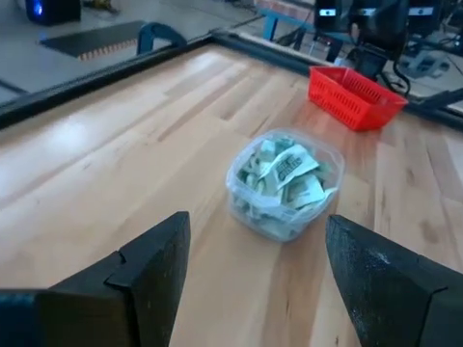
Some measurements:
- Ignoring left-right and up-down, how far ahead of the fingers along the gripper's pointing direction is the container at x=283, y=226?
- Around 6.4 inches to go.
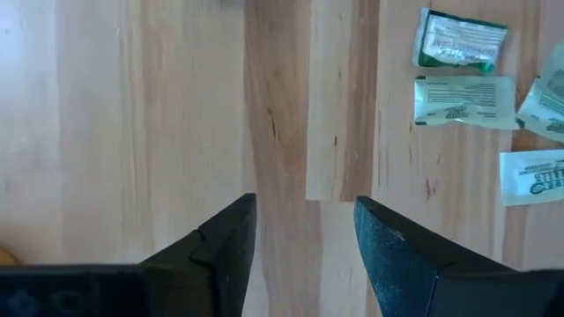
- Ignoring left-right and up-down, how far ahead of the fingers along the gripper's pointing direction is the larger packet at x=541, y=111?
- Around 3.3 inches to go.
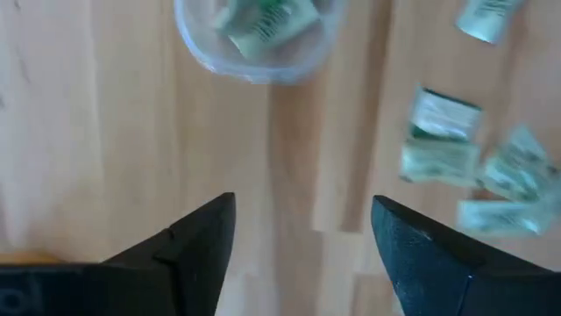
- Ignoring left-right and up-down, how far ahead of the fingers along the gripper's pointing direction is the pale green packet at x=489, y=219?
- Around 4.5 inches to go.
